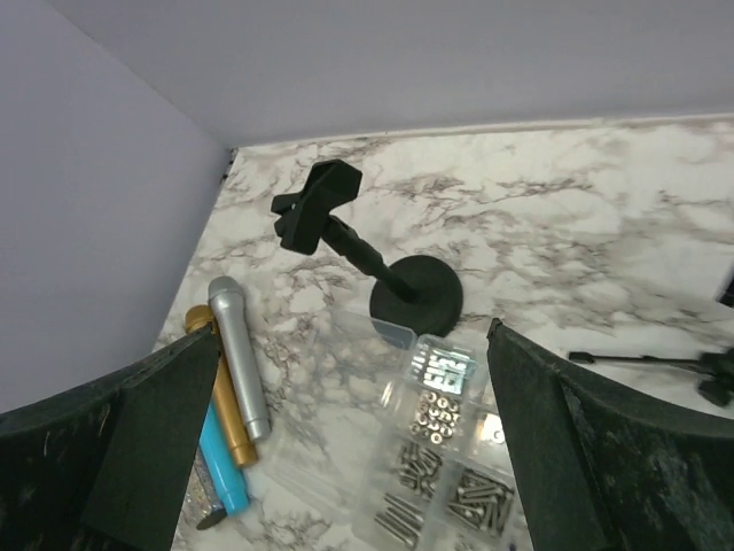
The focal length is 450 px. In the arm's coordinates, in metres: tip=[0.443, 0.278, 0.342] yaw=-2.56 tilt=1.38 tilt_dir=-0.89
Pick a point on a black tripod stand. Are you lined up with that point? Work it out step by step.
Black tripod stand: pixel (416, 293)
Where the gripper would land, going straight down: (530, 447)
Error right in the picture: about -0.090 m
Error up in the picture: about 0.166 m
Picture right, in the arm's axes = (cos(yaw), sin(yaw)) = (cos(-2.56), sin(-2.56)) = (-0.836, -0.549)
Picture up, in the arm's axes = (-sin(yaw), cos(yaw)) = (0.549, -0.836)
Move = error right * picture right + error up * picture up = -0.090 * (-0.836, -0.549) + 0.166 * (0.549, -0.836) = (0.166, -0.089) m
Goal = tip + move = (0.443, 0.278) + (0.166, -0.089) = (0.609, 0.189) m
Length of the move = sqrt(0.166^2 + (-0.089)^2) = 0.188 m
Lined up (within 0.02 m)? 0.188 >= 0.02, so no
